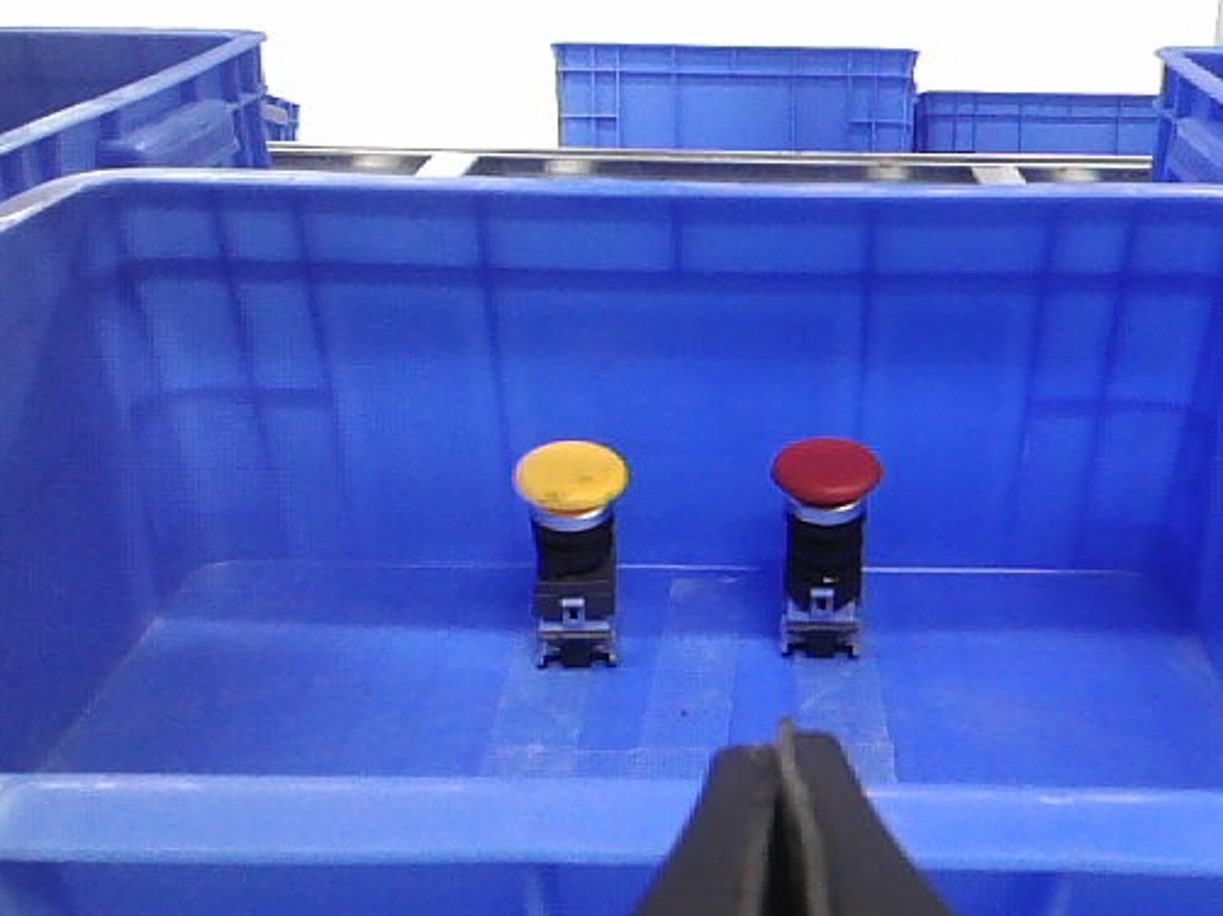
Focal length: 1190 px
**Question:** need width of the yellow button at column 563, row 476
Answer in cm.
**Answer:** 4

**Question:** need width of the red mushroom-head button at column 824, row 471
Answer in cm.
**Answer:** 4

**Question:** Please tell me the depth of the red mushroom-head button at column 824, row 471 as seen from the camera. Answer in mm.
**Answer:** 407

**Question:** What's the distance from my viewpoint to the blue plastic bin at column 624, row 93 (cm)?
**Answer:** 124

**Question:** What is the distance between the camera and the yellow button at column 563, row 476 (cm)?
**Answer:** 40

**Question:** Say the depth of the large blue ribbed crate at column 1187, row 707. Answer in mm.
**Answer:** 411

